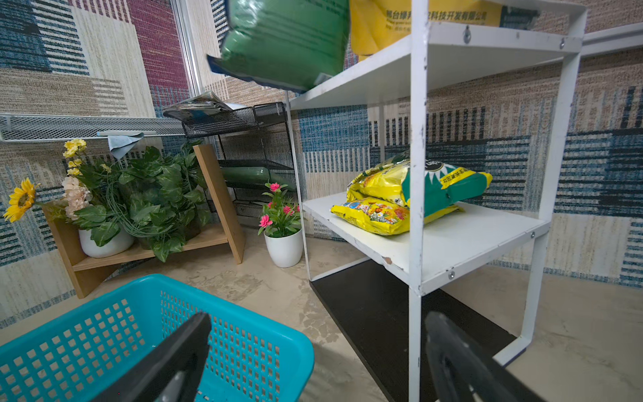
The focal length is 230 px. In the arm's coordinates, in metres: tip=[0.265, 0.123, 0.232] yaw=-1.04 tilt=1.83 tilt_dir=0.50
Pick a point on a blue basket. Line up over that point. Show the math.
Blue basket: pixel (63, 362)
Where the gripper would land: below the picture
Error right in the picture ≈ -0.346 m
Error up in the picture ≈ 0.160 m
Picture right, in the arm's axes = (cos(yaw), sin(yaw)) = (cos(-1.04), sin(-1.04)) = (0.506, -0.862)
Picture up, in the arm's axes = (-sin(yaw), cos(yaw)) = (0.862, 0.506)
Move = error right × picture right + error up × picture up = -0.346 × (0.506, -0.862) + 0.160 × (0.862, 0.506) = (-0.037, 0.379) m
Goal = tip + move = (0.265, 0.123) + (-0.037, 0.379) = (0.228, 0.502) m
Distance to move = √((-0.037)² + 0.379²) = 0.381 m
Already lined up (within 0.02 m)? 0.381 ≥ 0.02, so no
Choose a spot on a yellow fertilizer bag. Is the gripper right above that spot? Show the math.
Yellow fertilizer bag: pixel (380, 18)
Where the gripper would land: below the picture
Error right in the picture ≈ 0.067 m
Error up in the picture ≈ 0.129 m
Picture right, in the arm's axes = (cos(yaw), sin(yaw)) = (cos(-1.04), sin(-1.04)) = (0.506, -0.862)
Picture up, in the arm's axes = (-sin(yaw), cos(yaw)) = (0.862, 0.506)
Move = error right × picture right + error up × picture up = 0.067 × (0.506, -0.862) + 0.129 × (0.862, 0.506) = (0.145, 0.008) m
Goal = tip + move = (0.265, 0.123) + (0.145, 0.008) = (0.410, 0.131) m
Distance to move = √(0.145² + 0.008²) = 0.145 m
Lined up (within 0.02 m)? 0.145 ≥ 0.02, so no
